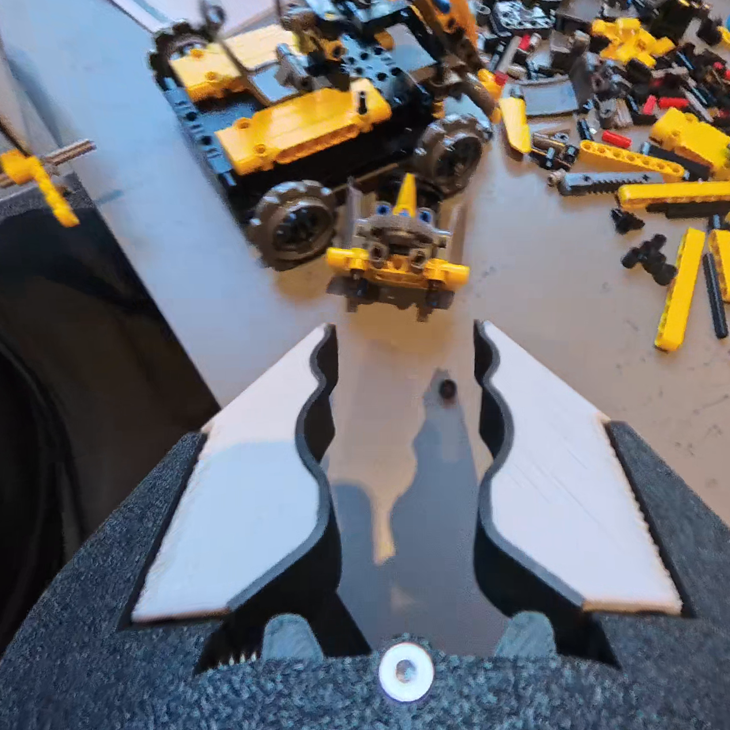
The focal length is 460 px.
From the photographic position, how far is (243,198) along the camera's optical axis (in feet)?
0.687

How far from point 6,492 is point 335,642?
0.590ft

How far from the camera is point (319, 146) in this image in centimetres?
20.7

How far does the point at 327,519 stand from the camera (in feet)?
0.246

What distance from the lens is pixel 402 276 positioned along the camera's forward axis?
0.622ft

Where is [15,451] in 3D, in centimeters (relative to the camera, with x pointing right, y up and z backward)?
(-17.5, -4.4, -25.5)

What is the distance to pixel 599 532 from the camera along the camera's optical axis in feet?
0.225

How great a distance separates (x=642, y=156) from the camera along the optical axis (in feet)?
0.772

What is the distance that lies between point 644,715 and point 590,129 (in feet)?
0.928

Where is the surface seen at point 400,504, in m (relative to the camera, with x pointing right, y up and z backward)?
(0.016, -0.054, -0.180)

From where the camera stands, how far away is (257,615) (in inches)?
2.54

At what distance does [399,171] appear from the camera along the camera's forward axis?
229mm

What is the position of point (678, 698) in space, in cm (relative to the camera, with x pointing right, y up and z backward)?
(3.6, -3.8, -4.9)

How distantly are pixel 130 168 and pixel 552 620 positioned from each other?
0.270 metres

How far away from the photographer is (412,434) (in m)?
0.190
